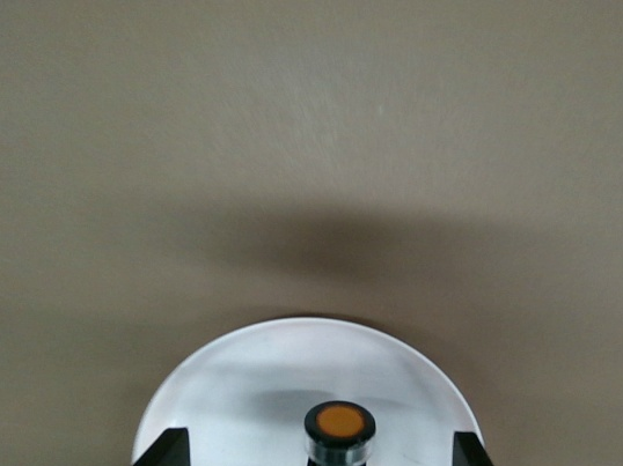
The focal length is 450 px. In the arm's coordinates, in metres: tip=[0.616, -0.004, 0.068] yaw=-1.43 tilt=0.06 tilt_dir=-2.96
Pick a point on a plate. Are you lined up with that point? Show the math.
Plate: pixel (248, 382)
Going straight down, the gripper lands at: (332, 370)
Offset right in the picture ≈ -0.044 m
Offset up in the picture ≈ -0.006 m
Picture right, in the arm's axes = (cos(yaw), sin(yaw)) = (cos(-1.43), sin(-1.43)) = (0.140, -0.990)
Picture up, in the arm's axes = (-sin(yaw), cos(yaw)) = (0.990, 0.140)
Move = offset right × picture right + offset up × picture up = -0.044 × (0.140, -0.990) + (-0.006) × (0.990, 0.140) = (-0.012, 0.043) m
New position = tip + move = (0.616, -0.004) + (-0.012, 0.043) = (0.604, 0.039) m
Length of the move = √((-0.012)² + 0.043²) = 0.045 m
Lined up (within 0.02 m)? 0.045 ≥ 0.02, so no
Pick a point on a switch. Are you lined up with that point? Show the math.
Switch: pixel (338, 457)
Going straight down, the gripper lands at: (332, 370)
Offset right in the picture ≈ 0.004 m
Offset up in the picture ≈ -0.029 m
Picture right, in the arm's axes = (cos(yaw), sin(yaw)) = (cos(-1.43), sin(-1.43)) = (0.140, -0.990)
Picture up, in the arm's axes = (-sin(yaw), cos(yaw)) = (0.990, 0.140)
Move = offset right × picture right + offset up × picture up = 0.004 × (0.140, -0.990) + (-0.029) × (0.990, 0.140) = (-0.028, -0.008) m
New position = tip + move = (0.616, -0.004) + (-0.028, -0.008) = (0.588, -0.012) m
Length of the move = √((-0.028)² + (-0.008)²) = 0.029 m
Lined up (within 0.02 m)? 0.029 ≥ 0.02, so no
